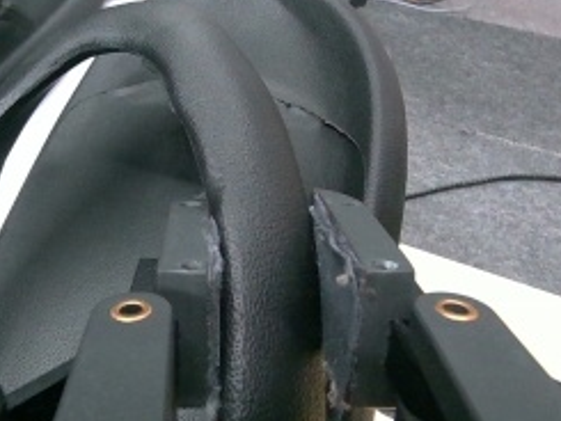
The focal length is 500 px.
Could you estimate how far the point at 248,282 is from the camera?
0.080 metres

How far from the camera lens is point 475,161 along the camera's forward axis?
1175mm

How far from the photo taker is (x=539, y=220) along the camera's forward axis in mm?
1098

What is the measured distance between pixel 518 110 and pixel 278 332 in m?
1.321

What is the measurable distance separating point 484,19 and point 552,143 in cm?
43.1

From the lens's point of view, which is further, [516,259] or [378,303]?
[516,259]

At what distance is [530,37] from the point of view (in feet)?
4.516

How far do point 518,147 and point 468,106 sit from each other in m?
0.154

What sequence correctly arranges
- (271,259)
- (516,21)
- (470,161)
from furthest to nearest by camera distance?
(516,21), (470,161), (271,259)

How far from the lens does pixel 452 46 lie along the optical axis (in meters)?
1.363

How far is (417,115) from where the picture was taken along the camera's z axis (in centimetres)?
124.5

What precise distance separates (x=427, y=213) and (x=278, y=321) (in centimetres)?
107.4

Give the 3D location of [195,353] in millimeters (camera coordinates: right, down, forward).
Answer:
(-13, 21, 73)

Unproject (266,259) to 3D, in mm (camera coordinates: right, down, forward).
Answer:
(-3, 8, 83)

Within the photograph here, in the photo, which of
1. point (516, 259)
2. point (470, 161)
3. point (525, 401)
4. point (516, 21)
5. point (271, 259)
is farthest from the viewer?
point (516, 21)

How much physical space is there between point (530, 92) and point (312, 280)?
1364 mm

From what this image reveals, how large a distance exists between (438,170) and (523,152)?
0.197 m

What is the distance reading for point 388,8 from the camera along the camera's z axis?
1449 millimetres

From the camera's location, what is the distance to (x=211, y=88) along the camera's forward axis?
98 millimetres

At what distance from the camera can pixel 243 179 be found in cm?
8.8

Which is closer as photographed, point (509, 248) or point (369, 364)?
point (369, 364)

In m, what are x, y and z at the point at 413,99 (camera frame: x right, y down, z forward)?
(0.323, -0.275, 1.270)

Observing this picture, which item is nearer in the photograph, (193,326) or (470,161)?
(193,326)
